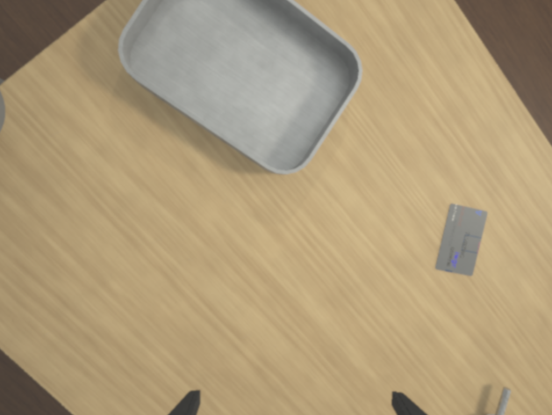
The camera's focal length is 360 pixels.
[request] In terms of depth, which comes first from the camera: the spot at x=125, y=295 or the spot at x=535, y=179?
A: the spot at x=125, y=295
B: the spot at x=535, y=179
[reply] A
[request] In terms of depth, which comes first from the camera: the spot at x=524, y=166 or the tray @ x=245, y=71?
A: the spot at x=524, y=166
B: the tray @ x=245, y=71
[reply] B
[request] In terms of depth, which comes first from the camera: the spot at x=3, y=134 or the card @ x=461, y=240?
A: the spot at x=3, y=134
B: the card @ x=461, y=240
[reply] A
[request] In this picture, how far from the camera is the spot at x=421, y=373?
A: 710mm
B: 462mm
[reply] B
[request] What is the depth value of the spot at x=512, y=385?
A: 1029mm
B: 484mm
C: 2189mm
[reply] B
